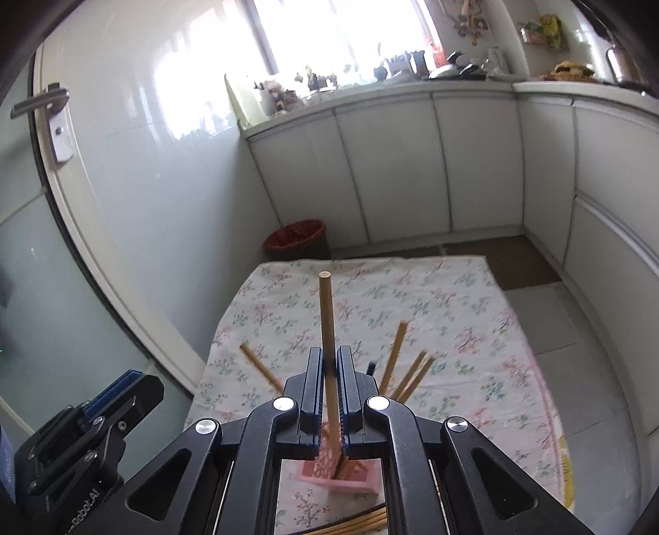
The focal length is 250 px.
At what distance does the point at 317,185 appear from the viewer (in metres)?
1.029

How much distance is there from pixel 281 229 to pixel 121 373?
897 mm

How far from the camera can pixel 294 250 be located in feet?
3.003

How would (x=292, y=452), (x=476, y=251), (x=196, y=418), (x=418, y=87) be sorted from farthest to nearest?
1. (x=476, y=251)
2. (x=418, y=87)
3. (x=196, y=418)
4. (x=292, y=452)

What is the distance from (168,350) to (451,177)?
1.121 m

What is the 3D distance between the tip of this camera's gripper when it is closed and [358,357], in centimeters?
30.6

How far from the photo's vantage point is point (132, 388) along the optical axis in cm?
9.5

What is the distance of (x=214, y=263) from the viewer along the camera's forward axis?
0.712 meters

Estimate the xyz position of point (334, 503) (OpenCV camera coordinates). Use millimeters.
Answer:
(4, 271, 236)

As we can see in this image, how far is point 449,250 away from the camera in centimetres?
109.7

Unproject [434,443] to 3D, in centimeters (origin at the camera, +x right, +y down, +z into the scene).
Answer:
(3.2, 4.7, 6.3)

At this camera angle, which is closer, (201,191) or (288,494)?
(288,494)

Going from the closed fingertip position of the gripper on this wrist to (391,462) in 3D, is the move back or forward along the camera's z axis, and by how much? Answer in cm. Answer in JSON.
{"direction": "back", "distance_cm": 7.4}

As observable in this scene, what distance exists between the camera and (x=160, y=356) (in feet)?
1.214

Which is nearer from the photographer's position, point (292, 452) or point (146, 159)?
point (292, 452)

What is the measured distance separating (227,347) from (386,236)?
34.42 inches

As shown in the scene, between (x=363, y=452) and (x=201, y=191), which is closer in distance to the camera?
(x=363, y=452)

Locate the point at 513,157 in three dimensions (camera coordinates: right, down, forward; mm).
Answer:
(789, -571, 776)

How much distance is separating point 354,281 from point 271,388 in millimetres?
300

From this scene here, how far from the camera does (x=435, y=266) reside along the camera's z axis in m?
0.541

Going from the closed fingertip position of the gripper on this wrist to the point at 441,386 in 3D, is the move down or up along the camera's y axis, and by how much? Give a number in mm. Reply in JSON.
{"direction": "down", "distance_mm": 107}

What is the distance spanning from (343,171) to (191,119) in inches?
25.03

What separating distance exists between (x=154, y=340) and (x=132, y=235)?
9.97 inches

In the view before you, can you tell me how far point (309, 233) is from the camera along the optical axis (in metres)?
1.077

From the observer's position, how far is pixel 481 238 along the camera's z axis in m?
1.072

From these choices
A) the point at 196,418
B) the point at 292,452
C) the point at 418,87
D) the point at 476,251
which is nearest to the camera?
the point at 292,452

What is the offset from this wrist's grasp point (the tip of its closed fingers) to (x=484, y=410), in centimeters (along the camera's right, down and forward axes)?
(21.1, 13.1, 14.6)
